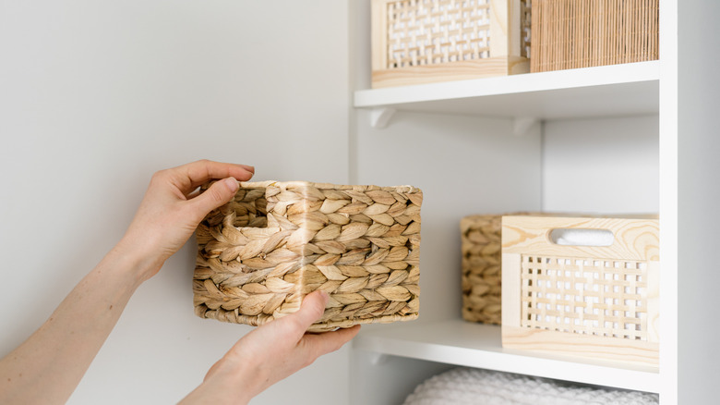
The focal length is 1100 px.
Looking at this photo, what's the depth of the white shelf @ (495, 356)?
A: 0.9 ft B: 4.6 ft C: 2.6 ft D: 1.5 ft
B: 4.6 ft
